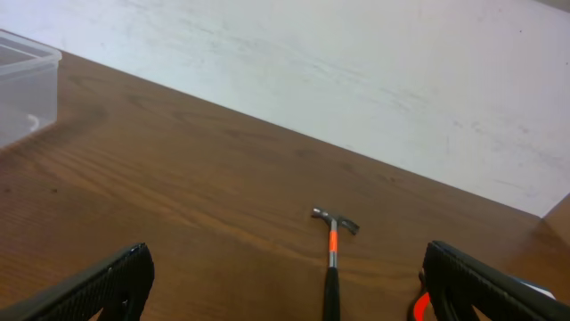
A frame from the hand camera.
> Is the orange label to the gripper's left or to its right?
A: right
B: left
A: right
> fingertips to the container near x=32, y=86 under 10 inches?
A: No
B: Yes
A: No
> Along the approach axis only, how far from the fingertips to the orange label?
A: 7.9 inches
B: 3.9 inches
A: 7.9 inches
